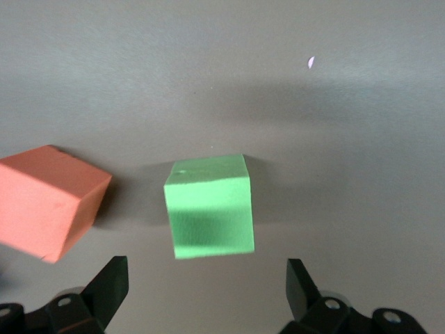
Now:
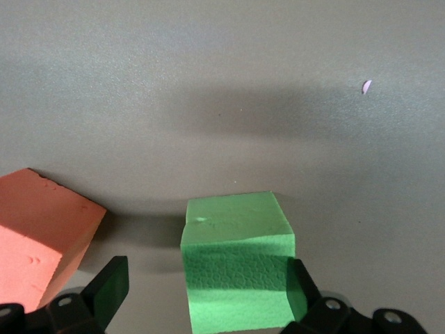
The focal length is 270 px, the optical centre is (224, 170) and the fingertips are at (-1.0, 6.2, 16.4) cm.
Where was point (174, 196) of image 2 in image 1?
[163, 161]
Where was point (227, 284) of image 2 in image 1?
[200, 217]
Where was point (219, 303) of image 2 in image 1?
[194, 232]
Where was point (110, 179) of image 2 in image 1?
[113, 150]
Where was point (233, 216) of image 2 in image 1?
[207, 169]
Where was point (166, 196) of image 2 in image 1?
[157, 161]
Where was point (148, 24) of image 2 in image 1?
[133, 24]
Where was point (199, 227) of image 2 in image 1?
[180, 176]
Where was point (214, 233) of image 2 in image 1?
[190, 178]
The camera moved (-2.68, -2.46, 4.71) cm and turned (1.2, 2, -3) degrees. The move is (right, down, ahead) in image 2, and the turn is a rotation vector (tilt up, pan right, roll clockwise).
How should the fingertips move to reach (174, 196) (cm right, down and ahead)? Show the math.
In image 1: (163, 161)
Lens distortion: small
Without the rotation = (163, 161) rotated by (-1.2, -2, 3) degrees = (153, 163)
Parallax in y = 163 − 196 = -33 px
Pixels from centre = 163 − 170 = -7 px
Depth = (focal length × move down − pixels from centre × move ahead) / parallax = (270 × (-2.46) − (-7) × 4.71) / (-33) = (-664.2 − (-32.97)) / (-33) = -631.23 / (-33) = 19.1 cm
Right of the camera = (x − centre x) × depth / focal length = (174 − 224) × 19.1 / 270 = -3.5 cm
Down from the camera = (y − centre y) × depth / focal length = (196 − 170) × 19.1 / 270 = 1.8 cm
Offset = (right, down, depth) − fingertips = (-3.5, 1.8, 19.1) − (-1.0, 6.2, 16.4) = (-2.5, -4.4, 2.7) cm
If I closed now, would that point be between the fingertips? no
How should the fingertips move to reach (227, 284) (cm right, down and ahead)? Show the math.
In image 1: (200, 217)
Lens distortion: small
Without the rotation = (200, 217) rotated by (-1.2, -2, 3) degrees = (188, 221)
Parallax in y = 221 − 284 = -63 px
Pixels from centre = 221 − 170 = 51 px
Depth = (focal length × move down − pixels from centre × move ahead) / parallax = (270 × (-2.46) − 51 × 4.71) / (-63) = (-664.2 − 240.21) / (-63) = -904.41 / (-63) = 14.4 cm
Right of the camera = (x − centre x) × depth / focal length = (227 − 224) × 14.4 / 270 = 0.2 cm
Down from the camera = (y − centre y) × depth / focal length = (284 − 170) × 14.4 / 270 = 6.1 cm
Offset = (right, down, depth) − fingertips = (0.2, 6.1, 14.4) − (-1.0, 6.2, 16.4) = (1.2, -0.1, -2.0) cm
If I closed now, would that point be between the fingertips? yes
